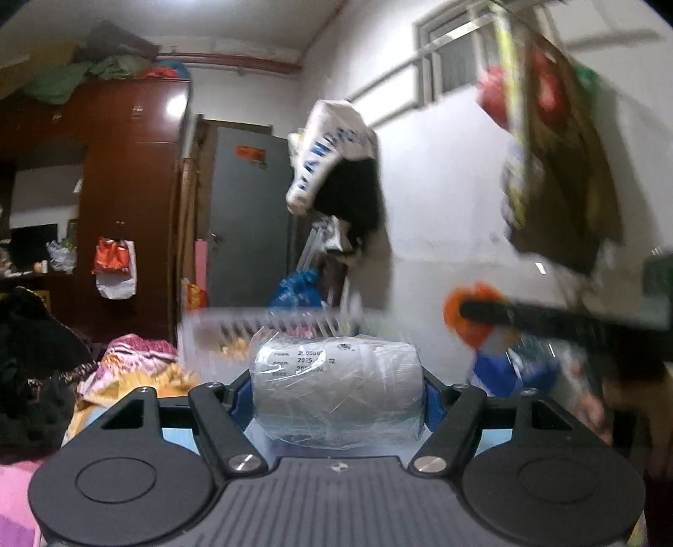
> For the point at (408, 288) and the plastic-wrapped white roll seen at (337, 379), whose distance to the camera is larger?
The point at (408, 288).
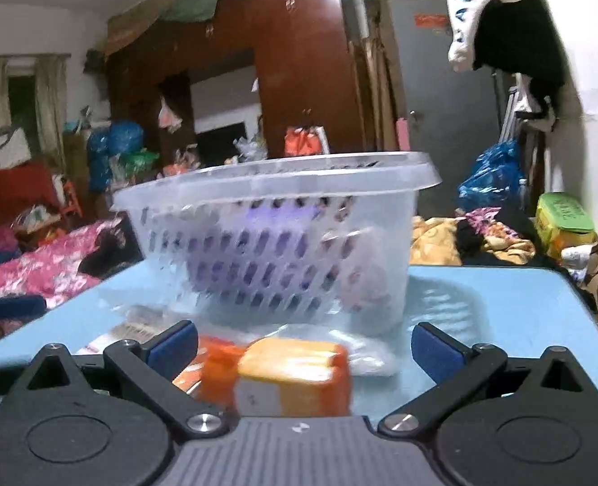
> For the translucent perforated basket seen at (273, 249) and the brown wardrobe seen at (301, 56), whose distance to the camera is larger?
The brown wardrobe.
